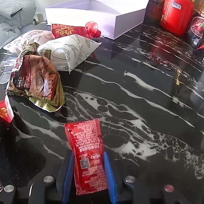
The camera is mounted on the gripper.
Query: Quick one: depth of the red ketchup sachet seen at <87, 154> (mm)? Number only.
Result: 108
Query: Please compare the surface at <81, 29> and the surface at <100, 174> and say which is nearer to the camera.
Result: surface at <100, 174>
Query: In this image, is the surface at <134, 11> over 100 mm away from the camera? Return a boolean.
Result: true
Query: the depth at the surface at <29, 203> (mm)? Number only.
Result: 44
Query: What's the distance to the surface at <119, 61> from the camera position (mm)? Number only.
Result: 222
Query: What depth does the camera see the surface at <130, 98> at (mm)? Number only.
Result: 174
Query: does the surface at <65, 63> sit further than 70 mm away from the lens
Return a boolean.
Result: true
